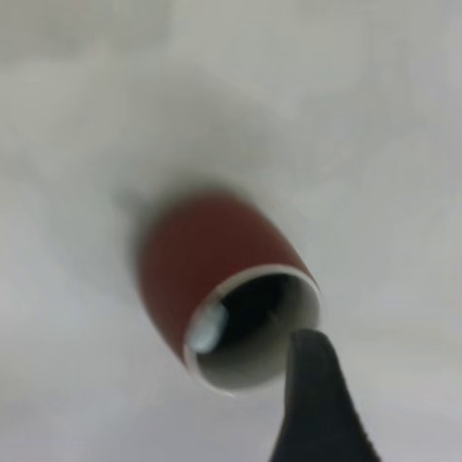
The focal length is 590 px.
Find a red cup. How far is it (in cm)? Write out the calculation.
Position in the image: (213, 254)
Edges: (165, 339), (288, 243)
Apparent size = sqrt((288 - 165)^2 + (339 - 243)^2) = 156 px
Actual size: about 8.8 cm
Depth = focal length * actual size / apparent size = 590 * 8.8 / 156 = 33.3 cm
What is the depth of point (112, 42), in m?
0.303
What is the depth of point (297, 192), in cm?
38.8
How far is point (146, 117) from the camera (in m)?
0.330
